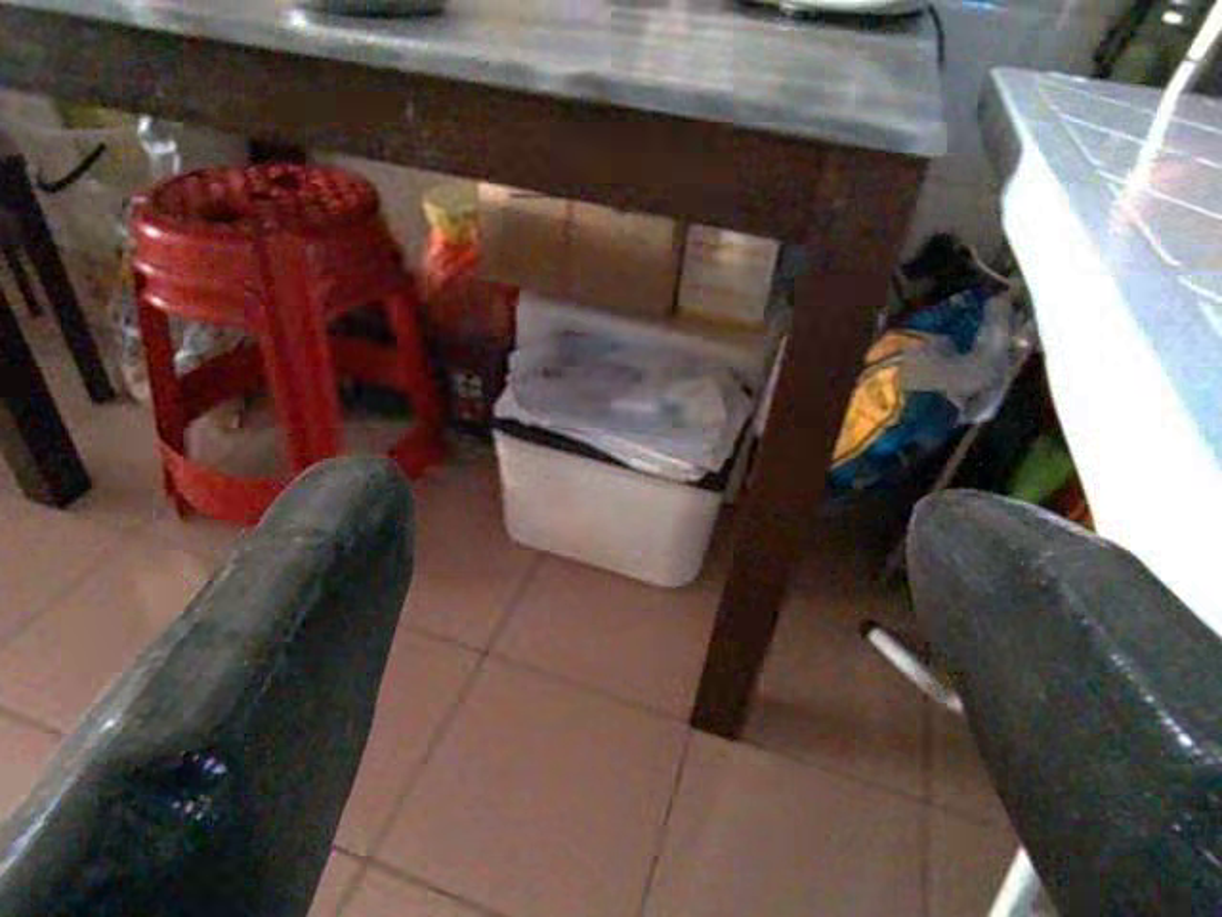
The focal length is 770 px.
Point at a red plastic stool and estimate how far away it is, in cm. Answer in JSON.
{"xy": [260, 249], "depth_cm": 86.6}
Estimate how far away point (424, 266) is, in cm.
127.4
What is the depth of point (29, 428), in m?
1.079
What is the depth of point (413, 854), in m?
0.813
